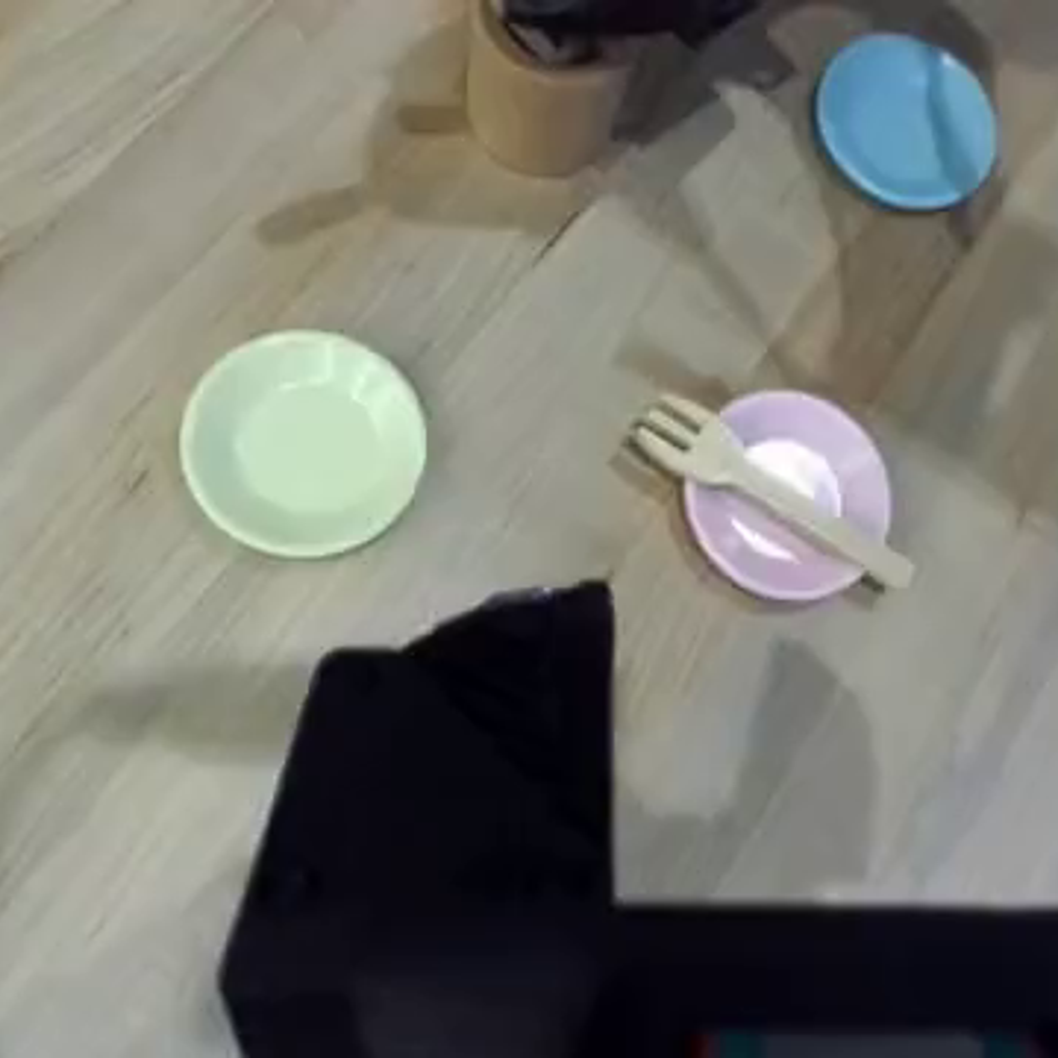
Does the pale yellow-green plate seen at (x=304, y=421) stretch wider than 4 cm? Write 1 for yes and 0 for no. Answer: 1
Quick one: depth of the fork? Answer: 38.0 cm
